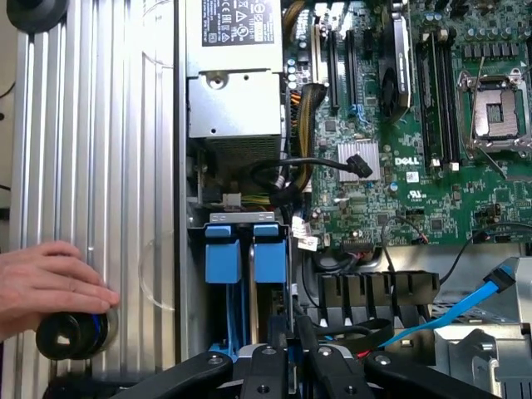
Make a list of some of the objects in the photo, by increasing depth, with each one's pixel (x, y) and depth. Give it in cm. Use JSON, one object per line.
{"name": "black power cable", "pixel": [356, 165], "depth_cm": 30.2}
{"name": "black cylindrical knob", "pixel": [61, 336], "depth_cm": 32.7}
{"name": "black power cable", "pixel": [342, 263], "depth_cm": 34.5}
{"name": "green computer motherboard", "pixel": [458, 162], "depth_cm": 34.5}
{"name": "black power cable", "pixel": [520, 227], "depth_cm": 35.4}
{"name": "ribbed aluminum panel", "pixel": [367, 150], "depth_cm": 35.5}
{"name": "black RAM slot", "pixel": [423, 85], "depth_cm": 36.2}
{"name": "black RAM slot", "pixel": [443, 56], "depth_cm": 36.6}
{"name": "black RAM slot", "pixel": [332, 53], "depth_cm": 36.9}
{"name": "black RAM slot", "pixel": [349, 42], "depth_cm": 36.9}
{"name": "ribbed aluminum panel", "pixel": [94, 137], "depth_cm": 40.8}

